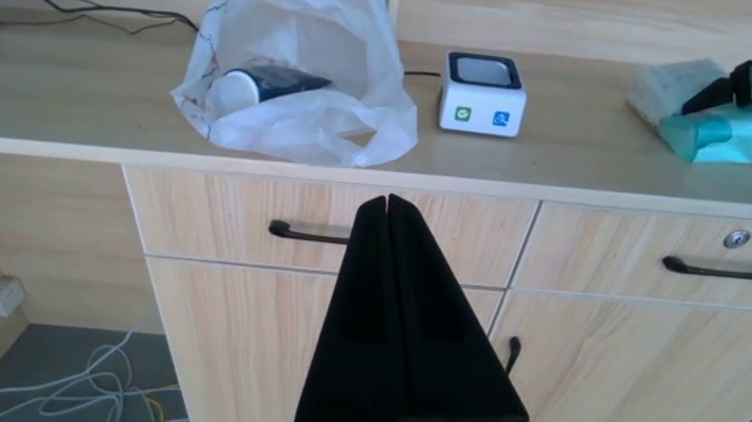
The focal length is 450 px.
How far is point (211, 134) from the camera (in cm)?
44.1
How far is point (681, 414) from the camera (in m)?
0.713
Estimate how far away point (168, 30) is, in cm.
79.0
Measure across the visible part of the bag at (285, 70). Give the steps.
Real size ≈ 24.2 cm
Edge pixels: (188, 70), (402, 70)
Apparent size = 402 - 188 = 214 px
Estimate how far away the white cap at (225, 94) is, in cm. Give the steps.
Real size ≈ 5.6 cm
Edge pixels: (207, 101), (254, 83)
Apparent size = √((254 - 207)² + (101 - 83)²) = 50 px
Distance = focal length · real size / apparent size = 450 · 5.6 / 50 = 50.4 cm
